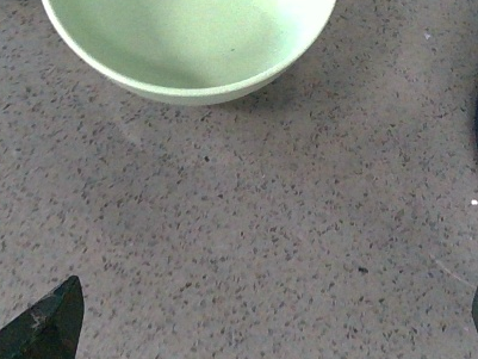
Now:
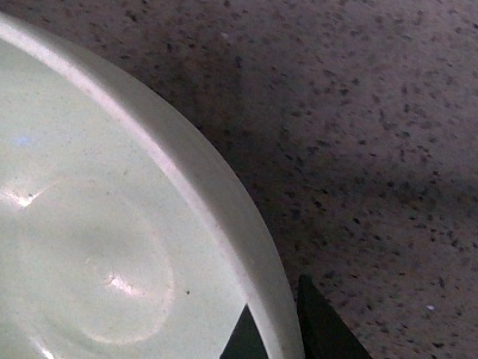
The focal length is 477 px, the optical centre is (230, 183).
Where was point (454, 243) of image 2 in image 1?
[407, 75]
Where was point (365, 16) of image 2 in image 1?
out of view
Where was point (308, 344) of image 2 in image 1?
on the gripper
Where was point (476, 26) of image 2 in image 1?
out of view
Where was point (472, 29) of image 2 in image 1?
out of view
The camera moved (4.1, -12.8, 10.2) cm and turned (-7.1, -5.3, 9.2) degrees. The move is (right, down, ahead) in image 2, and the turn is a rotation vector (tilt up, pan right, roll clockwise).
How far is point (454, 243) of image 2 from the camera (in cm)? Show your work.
Same point in image 1: (407, 75)
Lens distortion: small
With the camera's turn undone = (407, 75) rotated by (7.1, 5.3, -9.2) degrees = (441, -28)
Disparity in y = -28 - 243 = -271 px
Pixels from centre = -28 - 183 = -211 px
Depth = (focal length * move down - pixels from centre * move ahead) / disparity = (477 * (-12.8) - (-211) * 10.2) / (-271) = (-6105.6 - (-2152.2)) / (-271) = -3953.4 / (-271) = 14.6 cm
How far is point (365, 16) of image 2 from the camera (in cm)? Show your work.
Same point in image 1: out of view, so can't triangulate
Estimated depth ≈ 15.3 cm
